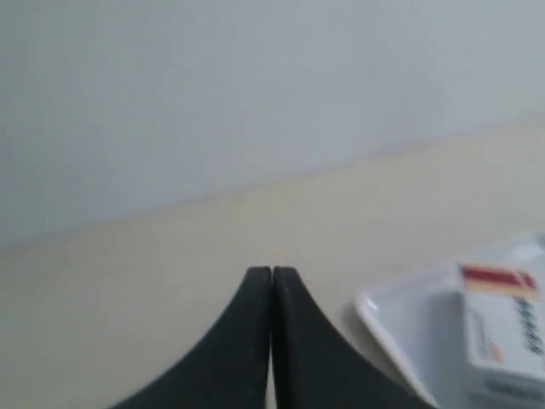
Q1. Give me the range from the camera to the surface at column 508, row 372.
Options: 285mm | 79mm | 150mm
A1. 285mm

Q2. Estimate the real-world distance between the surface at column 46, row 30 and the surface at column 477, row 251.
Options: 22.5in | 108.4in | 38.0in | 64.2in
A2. 22.5in

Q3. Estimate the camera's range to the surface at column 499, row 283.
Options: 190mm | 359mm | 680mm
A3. 359mm

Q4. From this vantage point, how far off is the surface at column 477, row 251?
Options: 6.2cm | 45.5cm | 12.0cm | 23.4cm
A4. 45.5cm

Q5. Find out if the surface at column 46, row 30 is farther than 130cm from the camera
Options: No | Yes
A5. No

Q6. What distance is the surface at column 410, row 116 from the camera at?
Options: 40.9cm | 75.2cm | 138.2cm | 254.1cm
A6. 75.2cm

